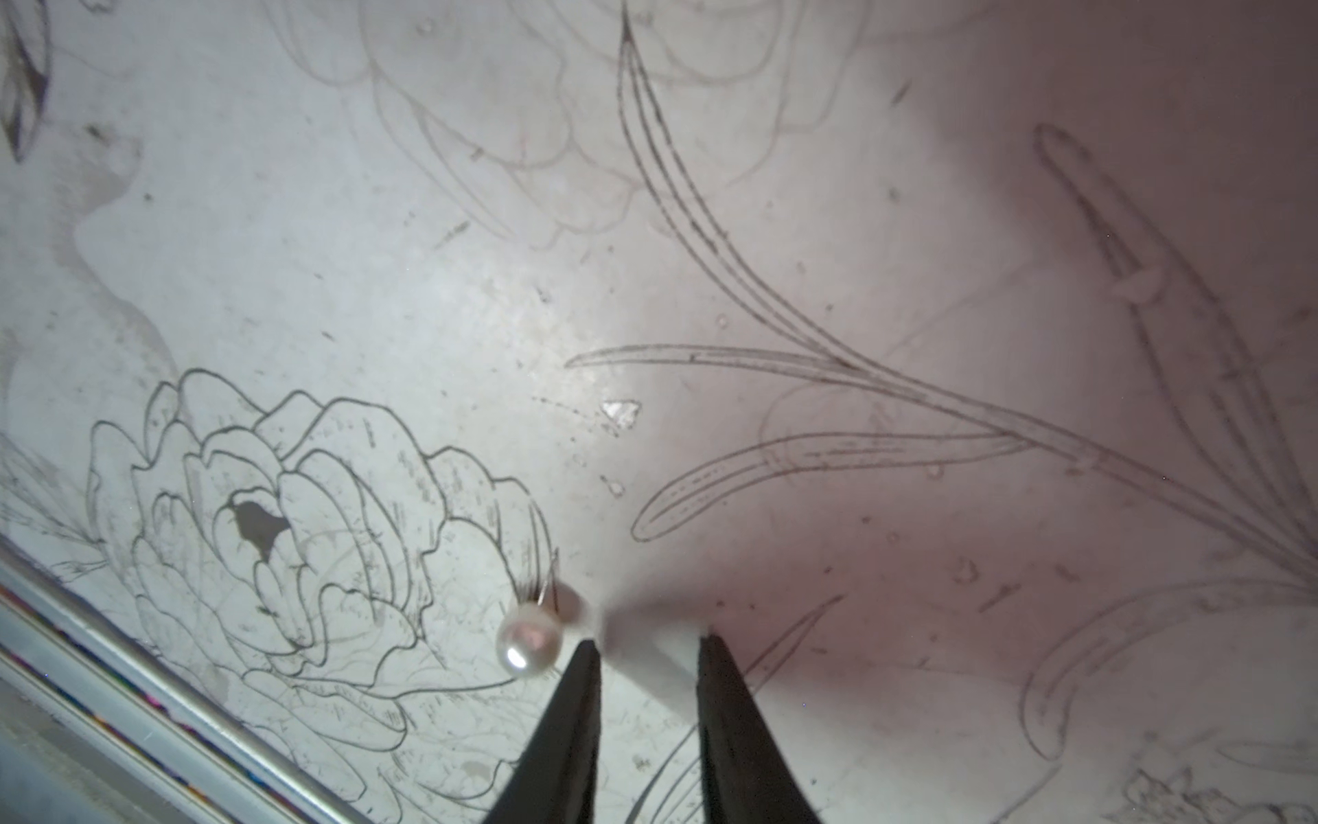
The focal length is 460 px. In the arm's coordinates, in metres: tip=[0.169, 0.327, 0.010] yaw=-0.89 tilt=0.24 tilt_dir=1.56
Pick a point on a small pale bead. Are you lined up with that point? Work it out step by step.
Small pale bead: pixel (528, 642)
Going straight down, the gripper lands at: (654, 650)
Offset right in the image ~ -0.025 m
Offset up in the image ~ 0.004 m
Image right, in the arm's axes = (cos(yaw), sin(yaw)) = (cos(-0.89), sin(-0.89)) = (0.629, -0.777)
Image up, in the arm's axes = (-sin(yaw), cos(yaw)) = (0.777, 0.629)
Move = offset right * image right + offset up * image up = -0.025 * (0.629, -0.777) + 0.004 * (0.777, 0.629) = (-0.013, 0.022) m
Goal = tip + move = (0.169, 0.327) + (-0.013, 0.022) = (0.156, 0.349) m
Length of the move = sqrt((-0.013)**2 + 0.022**2) = 0.026 m
Lined up (within 0.02 m)? 0.026 >= 0.02, so no
